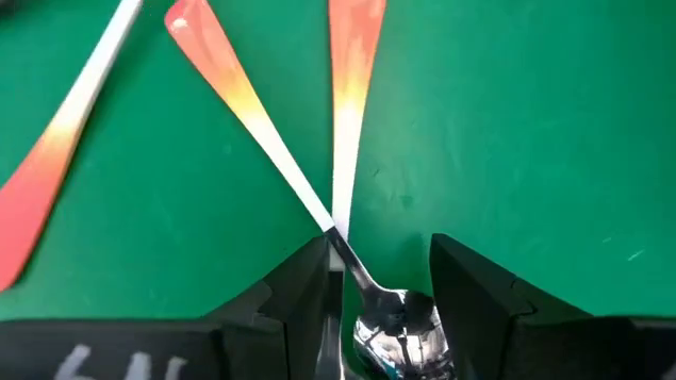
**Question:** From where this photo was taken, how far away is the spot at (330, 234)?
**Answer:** Roughly 11.9cm

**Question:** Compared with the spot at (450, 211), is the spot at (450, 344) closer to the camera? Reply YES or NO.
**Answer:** YES

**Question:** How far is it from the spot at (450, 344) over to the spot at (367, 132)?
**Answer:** Roughly 7.3cm

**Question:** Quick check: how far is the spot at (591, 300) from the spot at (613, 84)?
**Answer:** Roughly 8.3cm

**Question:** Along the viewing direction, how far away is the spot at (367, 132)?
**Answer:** Roughly 12.5cm

